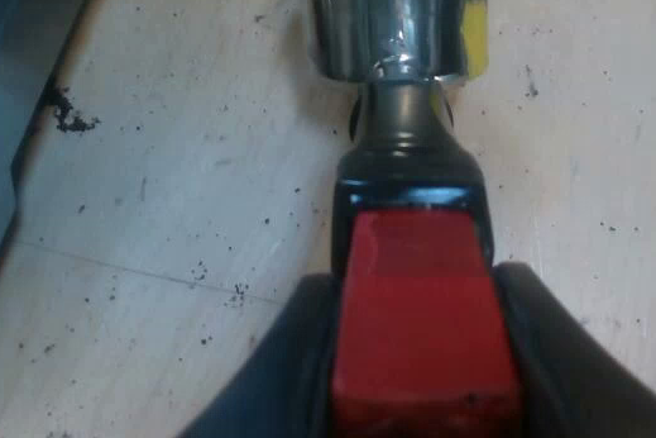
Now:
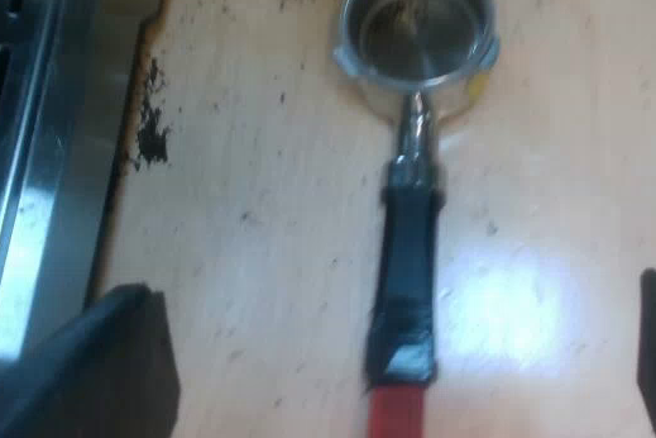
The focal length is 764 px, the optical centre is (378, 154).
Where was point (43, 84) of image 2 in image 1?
out of view
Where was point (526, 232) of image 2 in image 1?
[568, 101]
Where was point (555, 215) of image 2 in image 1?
[602, 91]
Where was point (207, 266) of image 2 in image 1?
[205, 63]
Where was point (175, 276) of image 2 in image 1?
[163, 66]
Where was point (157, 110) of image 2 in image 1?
out of view
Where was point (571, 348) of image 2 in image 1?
[598, 230]
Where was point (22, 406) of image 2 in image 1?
on the gripper
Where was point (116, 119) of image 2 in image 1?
out of view
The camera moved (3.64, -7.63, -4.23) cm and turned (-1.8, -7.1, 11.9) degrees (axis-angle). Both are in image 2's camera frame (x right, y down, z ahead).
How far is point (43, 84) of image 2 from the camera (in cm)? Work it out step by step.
In image 1: out of view, so can't triangulate
Depth by eye ≈ 27.7 cm
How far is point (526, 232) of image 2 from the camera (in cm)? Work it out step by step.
In image 1: (568, 101)
Lens distortion: small
With the camera's turn undone = (568, 101) rotated by (1.8, 7.1, -11.9) degrees = (654, 25)
Parallax in y = 25 - 232 = -207 px
Pixels from centre = 25 - 154 = -129 px
Depth = (focal length · move down - pixels from centre · move ahead) / parallax = (764 · (-7.63) - (-129) · (-4.23)) / (-207) = (-5829.32 - 545.67) / (-207) = -6374.99 / (-207) = 30.8 cm
